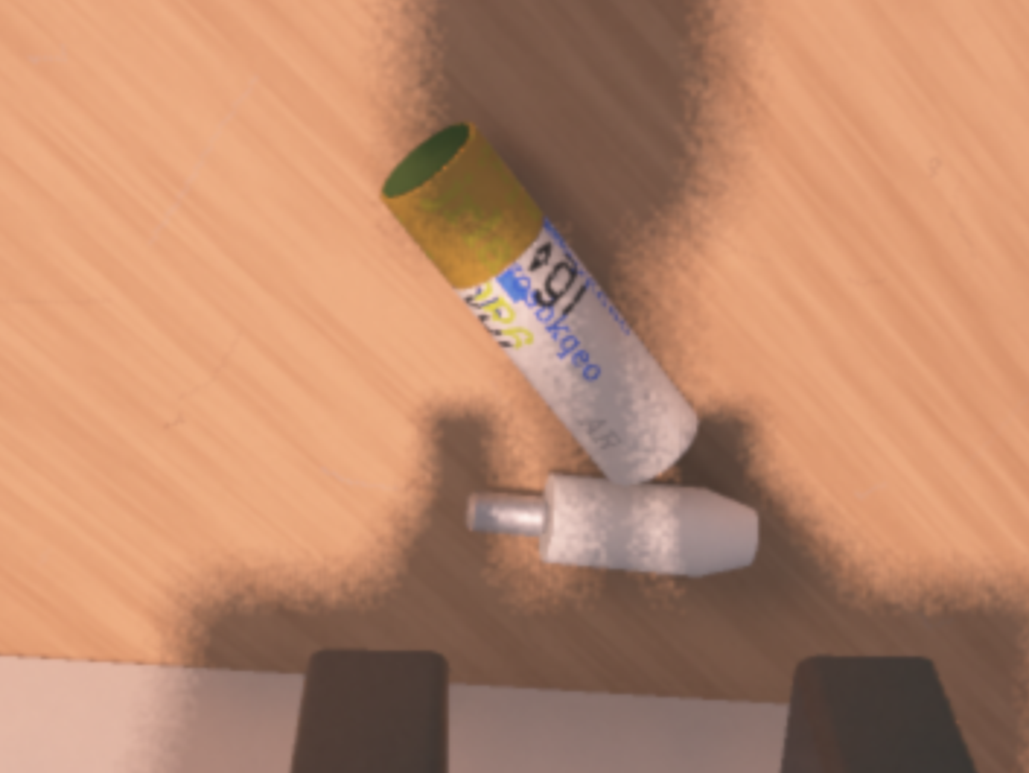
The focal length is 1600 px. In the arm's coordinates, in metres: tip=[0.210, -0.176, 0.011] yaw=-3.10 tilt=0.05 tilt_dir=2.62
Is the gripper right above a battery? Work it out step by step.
Battery: at (540, 301)
Going straight down, the gripper lands at: (528, 215)
Offset right in the picture ≈ 0.002 m
Offset up in the picture ≈ -0.010 m
Picture right, in the arm's axes = (cos(yaw), sin(yaw)) = (cos(-3.10), sin(-3.10)) = (-0.999, -0.042)
Picture up, in the arm's axes = (-sin(yaw), cos(yaw)) = (0.042, -0.999)
Move = offset right × picture right + offset up × picture up = 0.002 × (-0.999, -0.042) + (-0.010) × (0.042, -0.999) = (-0.002, 0.010) m
New position = tip + move = (0.210, -0.176) + (-0.002, 0.010) = (0.208, -0.166) m
Length of the move = √((-0.002)² + 0.010²) = 0.010 m
Lined up (within 0.02 m)? 0.010 < 0.02, so yes
